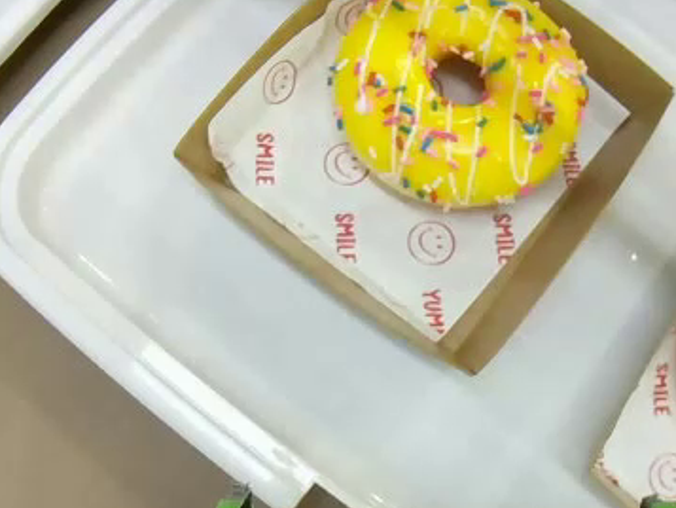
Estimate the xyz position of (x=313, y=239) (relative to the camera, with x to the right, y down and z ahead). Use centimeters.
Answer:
(-0.9, -0.5, 25.8)

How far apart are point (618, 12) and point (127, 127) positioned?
222 millimetres

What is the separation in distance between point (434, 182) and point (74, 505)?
18.0 centimetres

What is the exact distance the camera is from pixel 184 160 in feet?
0.784

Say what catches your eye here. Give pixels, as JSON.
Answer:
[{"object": "yellow sprinkled donut", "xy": [459, 90]}]

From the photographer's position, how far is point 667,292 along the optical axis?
254 mm

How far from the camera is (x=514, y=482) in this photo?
236 mm

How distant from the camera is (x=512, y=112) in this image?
0.235 m

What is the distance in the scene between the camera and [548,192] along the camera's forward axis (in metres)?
0.262

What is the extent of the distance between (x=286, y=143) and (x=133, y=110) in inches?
2.61

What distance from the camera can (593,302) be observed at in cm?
25.3

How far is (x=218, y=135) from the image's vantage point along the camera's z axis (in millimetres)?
253

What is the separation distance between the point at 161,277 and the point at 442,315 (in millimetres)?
106

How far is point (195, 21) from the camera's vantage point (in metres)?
0.282

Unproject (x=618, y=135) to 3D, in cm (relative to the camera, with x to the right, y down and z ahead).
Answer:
(11.2, -5.0, 25.9)
